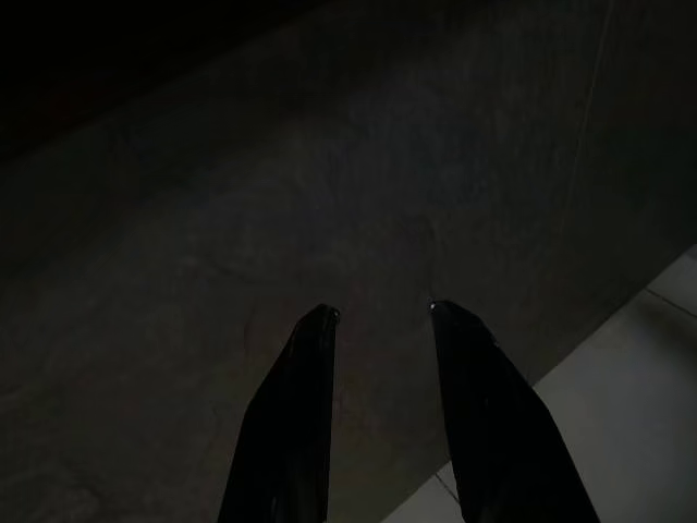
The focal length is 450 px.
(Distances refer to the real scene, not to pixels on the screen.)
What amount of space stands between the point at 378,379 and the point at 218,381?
165 millimetres

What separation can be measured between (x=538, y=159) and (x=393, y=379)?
0.749 ft

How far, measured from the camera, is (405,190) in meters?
0.268

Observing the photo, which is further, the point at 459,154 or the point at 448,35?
the point at 459,154

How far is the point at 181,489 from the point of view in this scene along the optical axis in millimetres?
312

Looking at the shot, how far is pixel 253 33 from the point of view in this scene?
16.9 cm

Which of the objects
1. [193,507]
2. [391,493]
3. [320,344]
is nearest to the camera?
[320,344]

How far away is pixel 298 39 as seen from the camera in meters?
0.180

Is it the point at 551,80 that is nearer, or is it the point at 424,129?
the point at 424,129

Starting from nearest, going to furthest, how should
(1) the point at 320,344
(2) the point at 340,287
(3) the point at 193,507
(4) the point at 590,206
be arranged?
(1) the point at 320,344 → (2) the point at 340,287 → (3) the point at 193,507 → (4) the point at 590,206

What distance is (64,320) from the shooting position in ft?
0.628

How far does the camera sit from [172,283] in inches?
8.35

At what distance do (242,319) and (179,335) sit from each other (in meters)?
0.035

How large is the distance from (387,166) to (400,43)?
64 mm

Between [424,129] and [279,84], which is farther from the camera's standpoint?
[424,129]

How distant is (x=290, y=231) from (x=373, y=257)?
0.072 meters

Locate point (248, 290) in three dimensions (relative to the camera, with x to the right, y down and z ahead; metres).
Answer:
(-0.055, 0.016, 0.243)

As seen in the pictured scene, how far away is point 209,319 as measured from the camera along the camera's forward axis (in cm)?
23.8

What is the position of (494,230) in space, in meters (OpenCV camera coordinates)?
(0.120, -0.025, 0.361)

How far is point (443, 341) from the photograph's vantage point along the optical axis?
0.309ft

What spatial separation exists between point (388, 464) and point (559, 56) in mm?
477

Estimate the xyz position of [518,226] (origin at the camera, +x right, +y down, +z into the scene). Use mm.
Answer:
(148, -30, 382)

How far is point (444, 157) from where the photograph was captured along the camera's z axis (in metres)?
0.272
